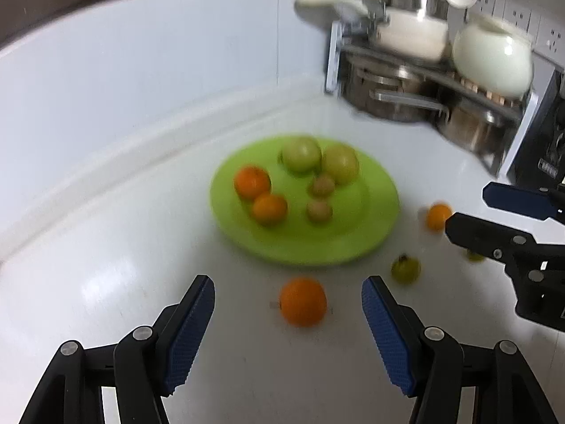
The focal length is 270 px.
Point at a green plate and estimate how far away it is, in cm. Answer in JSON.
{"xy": [366, 207], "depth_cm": 31.1}
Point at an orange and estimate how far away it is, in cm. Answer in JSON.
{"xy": [302, 300], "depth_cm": 20.2}
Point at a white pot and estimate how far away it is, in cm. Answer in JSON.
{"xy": [490, 50], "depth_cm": 28.0}
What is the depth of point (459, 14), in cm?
40.6
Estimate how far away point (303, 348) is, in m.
0.207
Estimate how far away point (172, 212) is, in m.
0.312
